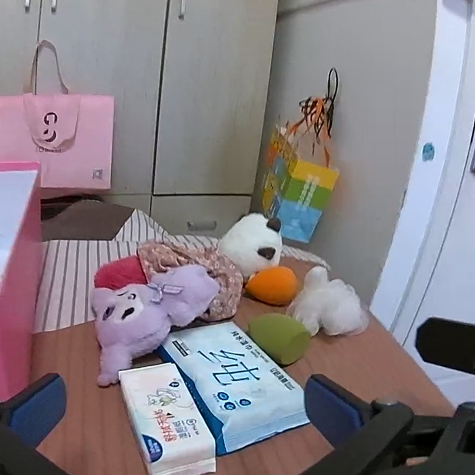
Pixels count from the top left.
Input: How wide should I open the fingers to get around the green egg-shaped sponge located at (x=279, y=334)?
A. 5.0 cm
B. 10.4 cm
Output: A
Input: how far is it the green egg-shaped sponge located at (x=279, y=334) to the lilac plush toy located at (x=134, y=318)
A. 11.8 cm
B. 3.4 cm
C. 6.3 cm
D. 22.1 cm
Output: A
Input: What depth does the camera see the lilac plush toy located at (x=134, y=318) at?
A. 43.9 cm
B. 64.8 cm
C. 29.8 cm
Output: C
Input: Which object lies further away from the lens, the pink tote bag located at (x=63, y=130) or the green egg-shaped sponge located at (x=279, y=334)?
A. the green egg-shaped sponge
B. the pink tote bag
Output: B
